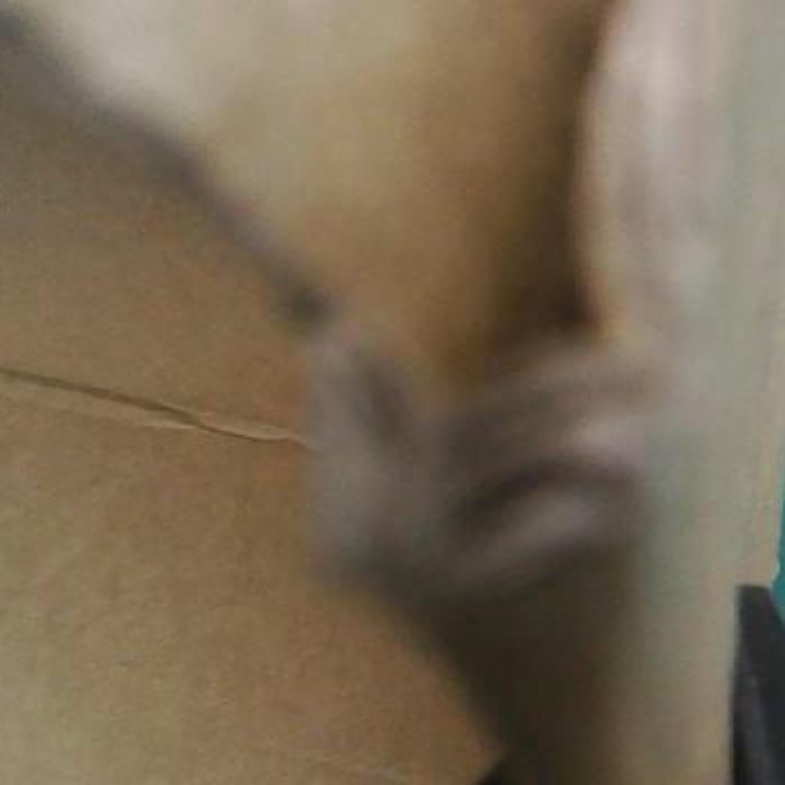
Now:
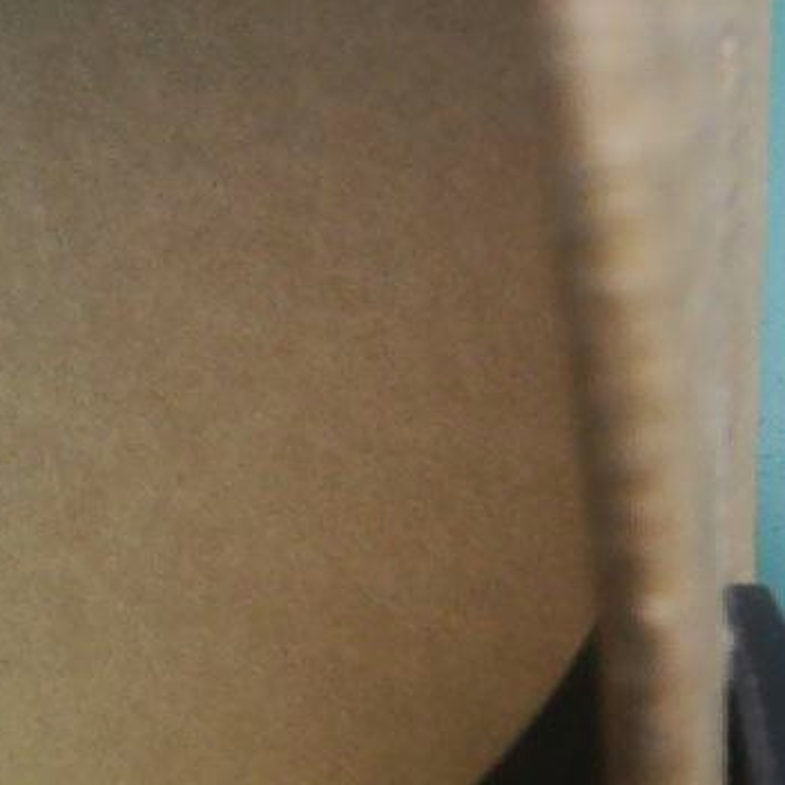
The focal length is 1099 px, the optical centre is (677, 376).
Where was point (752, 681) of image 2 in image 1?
on the gripper
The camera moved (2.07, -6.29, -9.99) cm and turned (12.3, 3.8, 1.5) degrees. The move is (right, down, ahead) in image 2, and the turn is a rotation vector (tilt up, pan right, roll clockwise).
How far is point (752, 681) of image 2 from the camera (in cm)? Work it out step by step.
In image 1: it moves with the camera, so can't triangulate
Depth ≈ 9.6 cm
